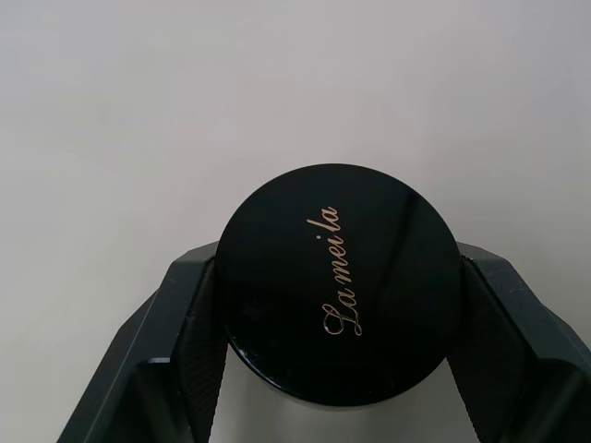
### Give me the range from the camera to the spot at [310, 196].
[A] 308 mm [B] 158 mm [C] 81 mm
C

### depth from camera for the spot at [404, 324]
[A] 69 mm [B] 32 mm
A

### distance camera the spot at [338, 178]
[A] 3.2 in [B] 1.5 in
A

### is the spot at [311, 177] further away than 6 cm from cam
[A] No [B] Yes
B

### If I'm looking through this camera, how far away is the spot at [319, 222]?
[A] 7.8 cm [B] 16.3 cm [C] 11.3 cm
A

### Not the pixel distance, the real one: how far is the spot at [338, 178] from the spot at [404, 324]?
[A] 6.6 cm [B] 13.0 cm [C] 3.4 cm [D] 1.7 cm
C

